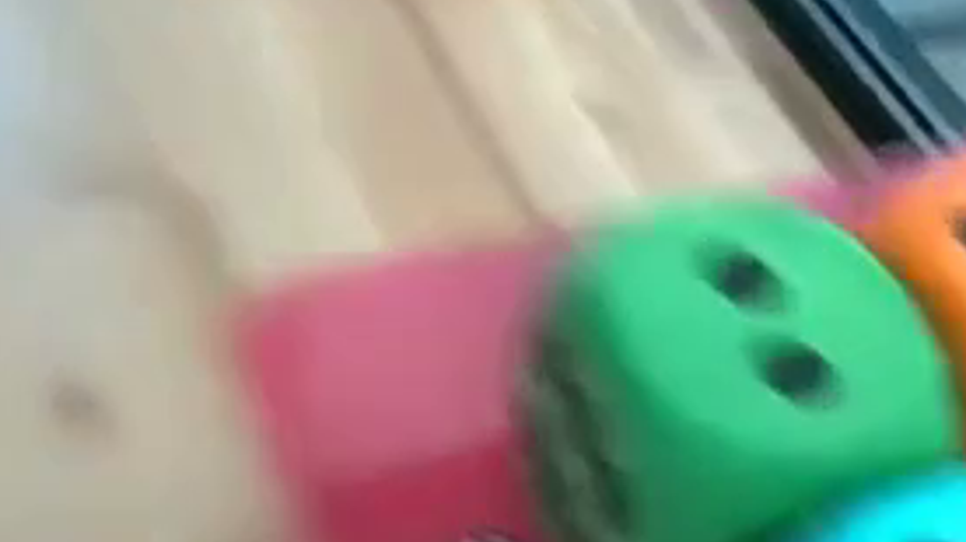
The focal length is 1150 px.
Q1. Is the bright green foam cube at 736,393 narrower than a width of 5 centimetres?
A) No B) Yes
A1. A

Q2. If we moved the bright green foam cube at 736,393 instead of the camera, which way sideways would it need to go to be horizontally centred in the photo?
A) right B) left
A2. B

